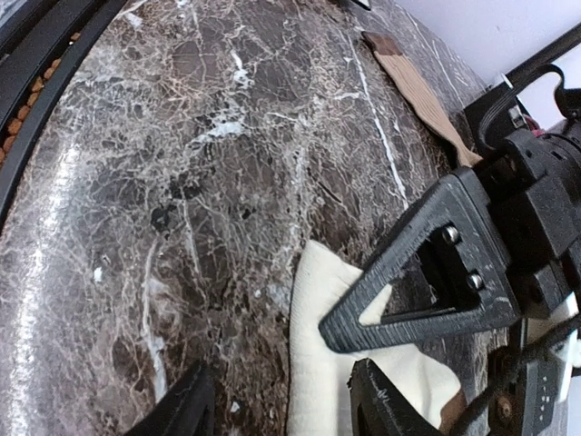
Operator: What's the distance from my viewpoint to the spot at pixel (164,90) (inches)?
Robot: 5.4 in.
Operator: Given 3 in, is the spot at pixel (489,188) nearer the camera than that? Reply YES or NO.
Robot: NO
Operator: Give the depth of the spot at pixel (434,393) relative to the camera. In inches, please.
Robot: That's 5.7 in.
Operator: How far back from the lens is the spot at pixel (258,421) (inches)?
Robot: The spot at pixel (258,421) sits about 4.1 in away.
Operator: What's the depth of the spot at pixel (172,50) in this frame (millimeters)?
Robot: Estimated at 148 mm.
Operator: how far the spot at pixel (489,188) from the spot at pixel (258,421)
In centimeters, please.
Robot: It comes to 13.3 cm.
